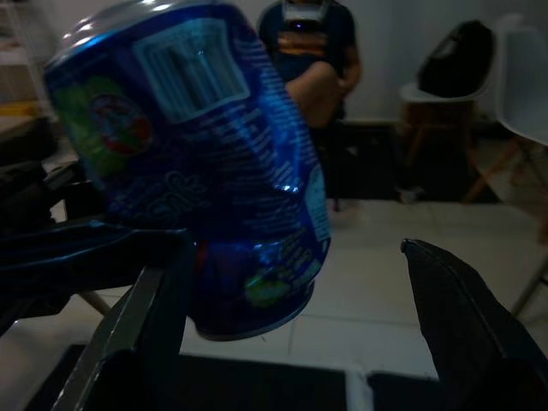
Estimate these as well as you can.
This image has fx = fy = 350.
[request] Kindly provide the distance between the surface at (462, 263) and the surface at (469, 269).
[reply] It comes to 0.3 centimeters.
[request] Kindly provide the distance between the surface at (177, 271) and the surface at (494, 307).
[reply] It comes to 7.3 centimeters.
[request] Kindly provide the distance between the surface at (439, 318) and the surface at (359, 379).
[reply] It comes to 90.6 centimeters.
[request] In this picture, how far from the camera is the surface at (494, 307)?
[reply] Looks like 7.5 centimeters.
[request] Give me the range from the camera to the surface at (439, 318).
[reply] That's 8.4 centimeters.
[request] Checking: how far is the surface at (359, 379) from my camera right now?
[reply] Looks like 86.8 centimeters.
